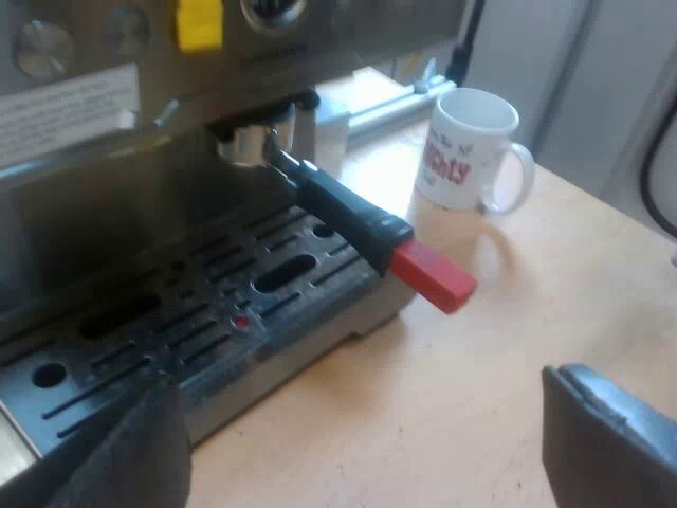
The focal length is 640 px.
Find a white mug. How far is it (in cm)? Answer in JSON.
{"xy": [482, 143], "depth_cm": 59.8}
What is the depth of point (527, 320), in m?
0.549
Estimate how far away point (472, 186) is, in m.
0.634
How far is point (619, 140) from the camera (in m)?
1.318
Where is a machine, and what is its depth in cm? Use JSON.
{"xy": [161, 253], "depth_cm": 45.9}
